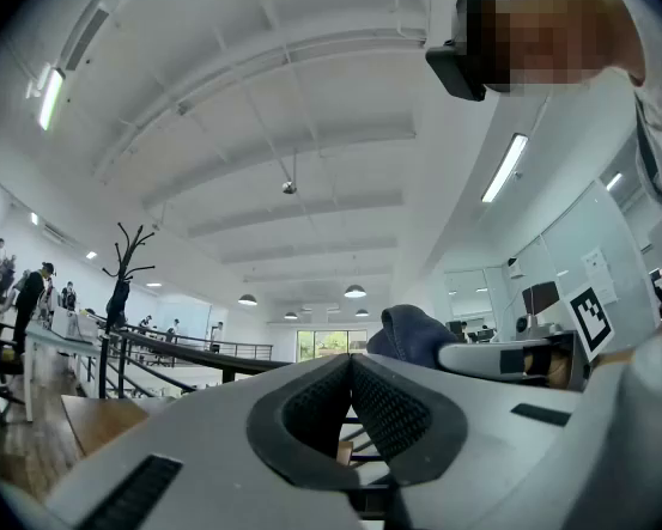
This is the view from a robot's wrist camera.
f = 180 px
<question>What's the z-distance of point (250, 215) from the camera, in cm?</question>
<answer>Roughly 438.9 cm from the viewpoint.</answer>
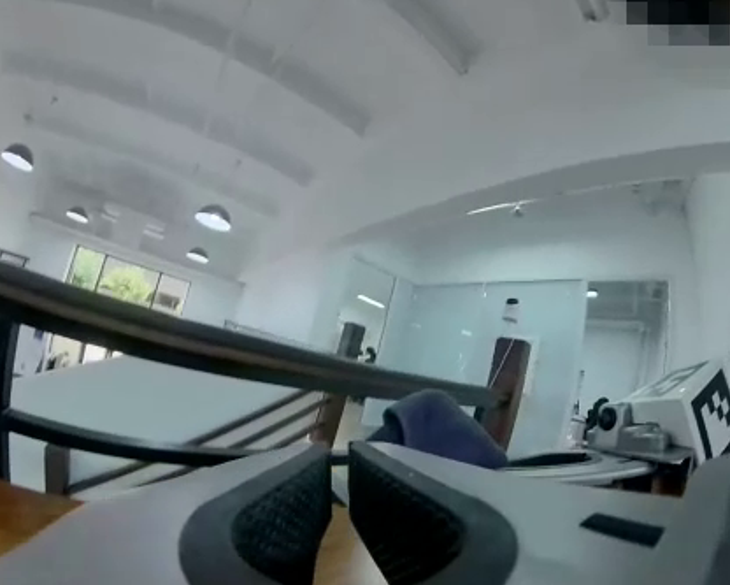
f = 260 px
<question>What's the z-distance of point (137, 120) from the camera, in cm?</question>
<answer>Roughly 318.3 cm from the viewpoint.</answer>
